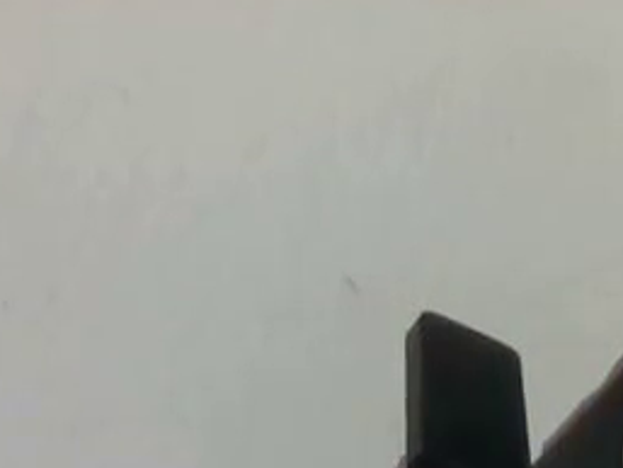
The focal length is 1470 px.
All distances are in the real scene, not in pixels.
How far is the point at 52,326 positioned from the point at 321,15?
0.15 metres

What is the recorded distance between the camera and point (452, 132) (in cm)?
59.5

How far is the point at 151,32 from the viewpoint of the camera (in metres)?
0.51

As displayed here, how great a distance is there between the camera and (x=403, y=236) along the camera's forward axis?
61.7 cm

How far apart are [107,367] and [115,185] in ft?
0.28

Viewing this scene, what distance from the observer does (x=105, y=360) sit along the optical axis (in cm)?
58.1

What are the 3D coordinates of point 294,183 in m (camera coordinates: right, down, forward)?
(-0.006, -0.020, 0.572)

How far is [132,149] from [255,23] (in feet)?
0.20

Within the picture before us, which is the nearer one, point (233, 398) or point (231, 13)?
point (231, 13)

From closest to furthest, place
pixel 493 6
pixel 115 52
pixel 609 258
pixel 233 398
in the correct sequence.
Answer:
pixel 115 52 < pixel 493 6 < pixel 233 398 < pixel 609 258

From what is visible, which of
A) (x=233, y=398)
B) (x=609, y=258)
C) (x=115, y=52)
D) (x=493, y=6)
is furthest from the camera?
(x=609, y=258)

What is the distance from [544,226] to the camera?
656 millimetres

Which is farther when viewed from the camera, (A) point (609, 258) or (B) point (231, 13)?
(A) point (609, 258)

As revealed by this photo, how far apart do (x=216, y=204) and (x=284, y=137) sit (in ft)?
0.12

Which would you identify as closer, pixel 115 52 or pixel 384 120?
pixel 115 52

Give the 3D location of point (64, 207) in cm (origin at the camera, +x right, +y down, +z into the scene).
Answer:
(-8.6, -0.9, 52.9)

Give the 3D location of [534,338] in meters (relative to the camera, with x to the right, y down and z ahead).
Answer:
(0.107, 0.050, 0.699)

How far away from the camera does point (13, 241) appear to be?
528 millimetres

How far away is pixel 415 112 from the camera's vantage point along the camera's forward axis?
1.903 feet

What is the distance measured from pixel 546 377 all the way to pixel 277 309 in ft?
0.59

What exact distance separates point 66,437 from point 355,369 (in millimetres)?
132

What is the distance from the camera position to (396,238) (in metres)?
0.62

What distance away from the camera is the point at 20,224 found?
1.721ft
